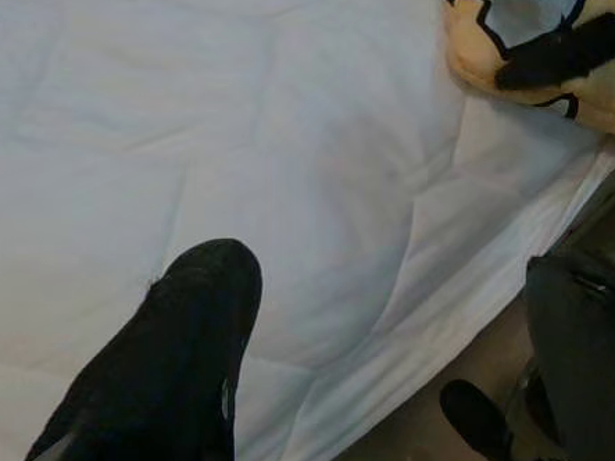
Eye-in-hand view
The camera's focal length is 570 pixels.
How much distance separates the camera from the spot at pixel (x=331, y=283)?
A: 141 millimetres
B: 291 millimetres
B
If I drew a straight line from the spot at pixel (x=472, y=207) to the spot at pixel (x=331, y=283), how long would it be?
A: 49 millimetres
B: 98 millimetres
B
depth of the spot at pixel (x=54, y=128)
A: 304 millimetres
B: 213 millimetres
A
Guess how far the spot at pixel (x=514, y=254) is from the lens.
A: 747 millimetres
B: 350 millimetres
C: 164 millimetres
D: 77 millimetres
B
The spot at pixel (x=472, y=207) — depth?
A: 324 millimetres
B: 192 millimetres
A
How far would I have to move to get from the spot at pixel (x=200, y=84) to the spot at pixel (x=179, y=358) in a straight line?
A: 420 millimetres
B: 655 millimetres
C: 270 millimetres
C
